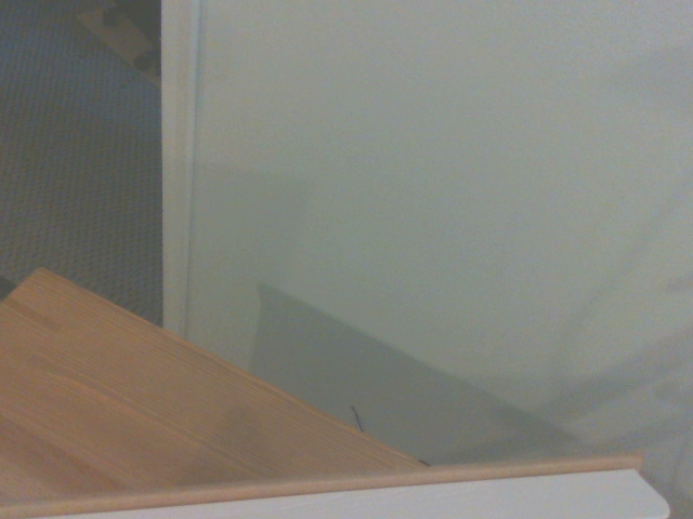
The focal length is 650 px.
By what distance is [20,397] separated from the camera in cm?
53.6

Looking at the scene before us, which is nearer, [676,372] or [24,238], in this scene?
[676,372]

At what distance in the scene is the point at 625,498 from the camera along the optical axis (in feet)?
0.916

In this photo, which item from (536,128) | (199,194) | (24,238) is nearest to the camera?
(536,128)

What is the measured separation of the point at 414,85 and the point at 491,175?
0.130 m

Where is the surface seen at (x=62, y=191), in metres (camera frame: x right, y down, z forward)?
(-0.750, -0.202, 1.764)

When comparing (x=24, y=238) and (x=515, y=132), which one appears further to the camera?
(x=24, y=238)

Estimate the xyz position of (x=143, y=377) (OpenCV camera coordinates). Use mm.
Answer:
(-172, 96, 568)

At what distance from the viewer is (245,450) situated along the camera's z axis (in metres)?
0.545

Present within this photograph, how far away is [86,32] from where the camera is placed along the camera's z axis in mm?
2202

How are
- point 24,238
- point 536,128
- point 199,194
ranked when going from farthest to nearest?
point 24,238 > point 199,194 > point 536,128

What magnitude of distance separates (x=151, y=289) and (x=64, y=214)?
32.9 centimetres

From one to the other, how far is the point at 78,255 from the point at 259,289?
798mm

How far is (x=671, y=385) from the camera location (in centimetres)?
82.4

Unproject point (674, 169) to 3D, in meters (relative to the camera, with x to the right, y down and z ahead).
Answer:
(0.318, -0.095, 0.635)

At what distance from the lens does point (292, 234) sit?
0.925 m

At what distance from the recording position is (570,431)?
0.972 metres

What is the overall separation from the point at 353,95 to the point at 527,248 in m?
0.269

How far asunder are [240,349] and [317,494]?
0.969m

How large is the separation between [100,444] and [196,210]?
0.508 m

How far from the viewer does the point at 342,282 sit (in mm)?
954

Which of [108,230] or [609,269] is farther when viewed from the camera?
[108,230]

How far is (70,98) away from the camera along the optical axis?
1993mm
